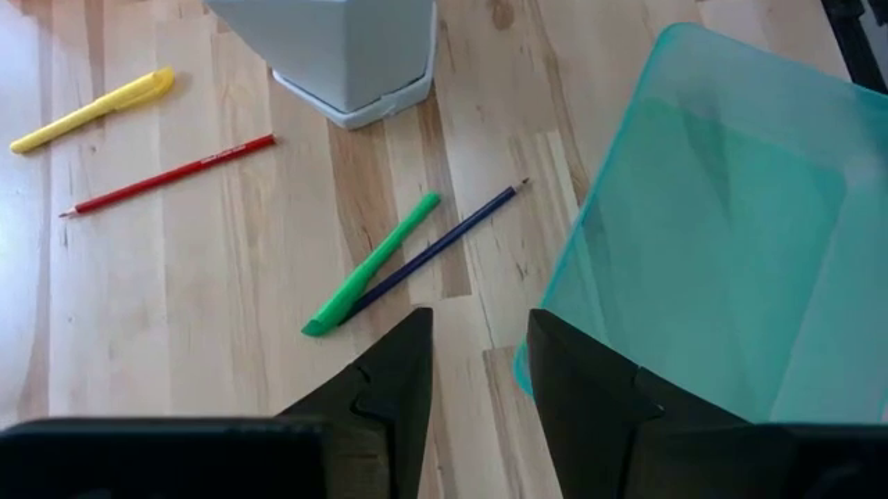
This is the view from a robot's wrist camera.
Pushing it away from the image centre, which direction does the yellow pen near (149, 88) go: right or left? Left
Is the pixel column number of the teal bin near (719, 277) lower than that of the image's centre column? No
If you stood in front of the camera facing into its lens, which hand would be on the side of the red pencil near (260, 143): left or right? Right
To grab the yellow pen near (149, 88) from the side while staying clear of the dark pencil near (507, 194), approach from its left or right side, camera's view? Left
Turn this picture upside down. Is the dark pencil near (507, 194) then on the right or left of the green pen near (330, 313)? Left
